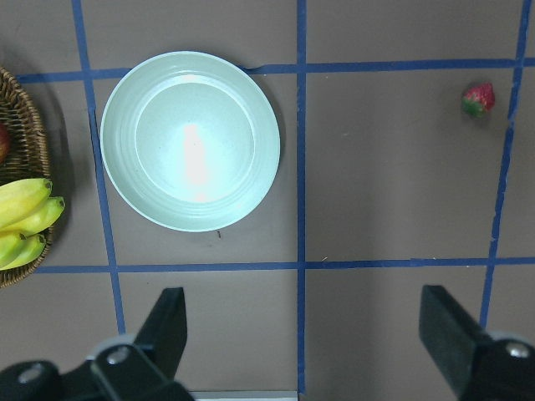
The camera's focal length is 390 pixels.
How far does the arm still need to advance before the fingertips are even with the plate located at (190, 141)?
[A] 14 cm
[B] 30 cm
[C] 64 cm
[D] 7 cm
[B] 30 cm
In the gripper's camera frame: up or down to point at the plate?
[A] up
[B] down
[A] up
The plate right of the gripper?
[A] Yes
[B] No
[B] No
